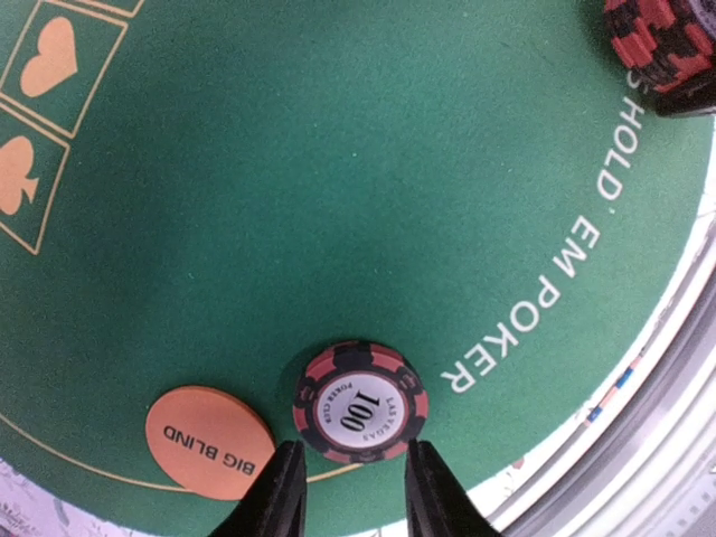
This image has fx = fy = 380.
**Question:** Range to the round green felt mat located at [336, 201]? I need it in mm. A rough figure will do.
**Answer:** approx. 106 mm

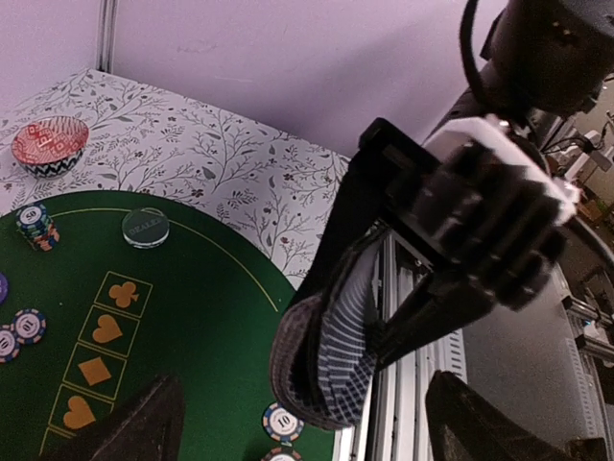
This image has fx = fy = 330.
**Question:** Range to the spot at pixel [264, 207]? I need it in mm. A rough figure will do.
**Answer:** approx. 474 mm

